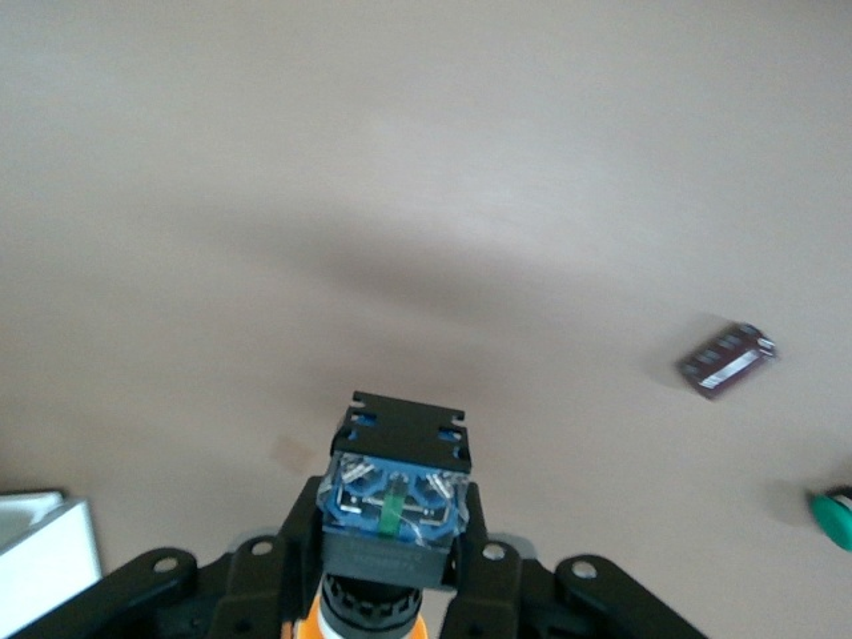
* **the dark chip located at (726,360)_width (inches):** 1.4
